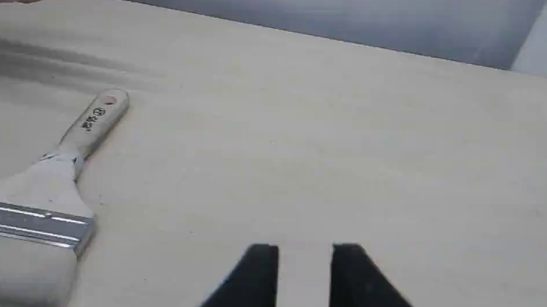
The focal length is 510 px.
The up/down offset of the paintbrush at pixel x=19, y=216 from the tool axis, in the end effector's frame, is 0.074 m down.
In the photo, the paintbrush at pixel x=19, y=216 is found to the left of the gripper.
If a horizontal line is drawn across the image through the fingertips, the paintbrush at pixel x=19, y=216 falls above it.
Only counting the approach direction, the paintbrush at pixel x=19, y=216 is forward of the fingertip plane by 0.178 m.
